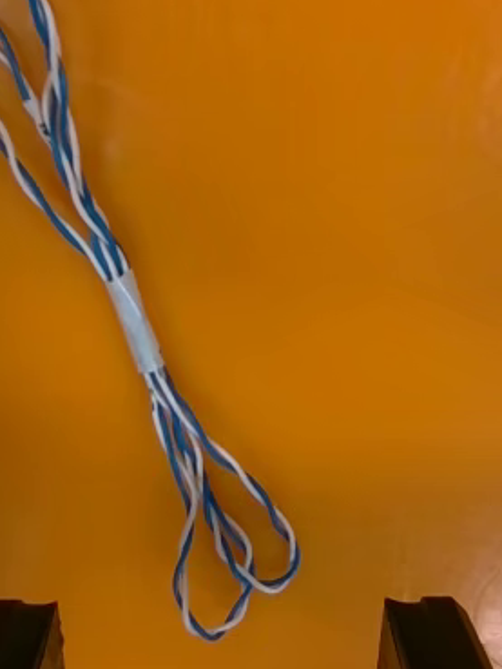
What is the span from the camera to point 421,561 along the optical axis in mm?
152

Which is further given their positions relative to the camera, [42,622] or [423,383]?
[423,383]

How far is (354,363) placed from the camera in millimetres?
137

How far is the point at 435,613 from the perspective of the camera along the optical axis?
10.2 centimetres

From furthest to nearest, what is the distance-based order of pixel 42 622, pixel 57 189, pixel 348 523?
1. pixel 348 523
2. pixel 57 189
3. pixel 42 622

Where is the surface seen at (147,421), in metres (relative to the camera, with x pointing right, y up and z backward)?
(-0.020, -0.017, -0.141)

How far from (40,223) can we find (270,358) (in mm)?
49

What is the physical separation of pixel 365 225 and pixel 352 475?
0.165 feet

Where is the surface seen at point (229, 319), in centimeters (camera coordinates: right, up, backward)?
(-0.4, 0.3, -13.4)

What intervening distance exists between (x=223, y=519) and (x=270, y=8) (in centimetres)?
9.7

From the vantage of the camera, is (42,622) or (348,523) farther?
(348,523)

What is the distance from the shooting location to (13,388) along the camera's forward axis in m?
0.139

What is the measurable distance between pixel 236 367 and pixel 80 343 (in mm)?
30

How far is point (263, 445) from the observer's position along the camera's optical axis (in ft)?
0.468

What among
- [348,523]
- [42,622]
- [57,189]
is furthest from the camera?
[348,523]

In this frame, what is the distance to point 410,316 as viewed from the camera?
13.4 cm

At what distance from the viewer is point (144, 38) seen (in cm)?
11.7

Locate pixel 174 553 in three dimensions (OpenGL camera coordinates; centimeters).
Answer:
(-1.6, -4.5, -15.1)

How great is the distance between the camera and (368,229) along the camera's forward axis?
128 mm

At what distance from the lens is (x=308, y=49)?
0.386 feet

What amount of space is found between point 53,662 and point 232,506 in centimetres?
5.2

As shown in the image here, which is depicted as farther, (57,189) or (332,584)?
(332,584)

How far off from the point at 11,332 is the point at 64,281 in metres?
0.015
